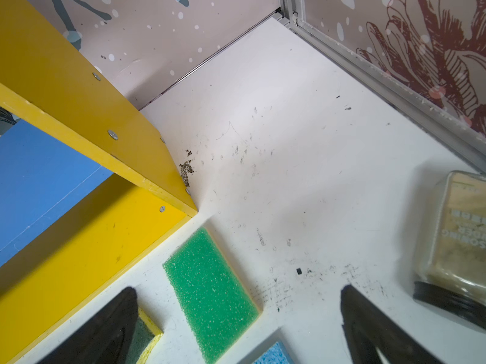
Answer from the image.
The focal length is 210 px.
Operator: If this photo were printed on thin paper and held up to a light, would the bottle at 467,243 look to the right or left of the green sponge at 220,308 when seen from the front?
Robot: right
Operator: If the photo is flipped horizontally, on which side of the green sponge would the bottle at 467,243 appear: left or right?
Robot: left
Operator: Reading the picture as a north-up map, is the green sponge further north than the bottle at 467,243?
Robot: no
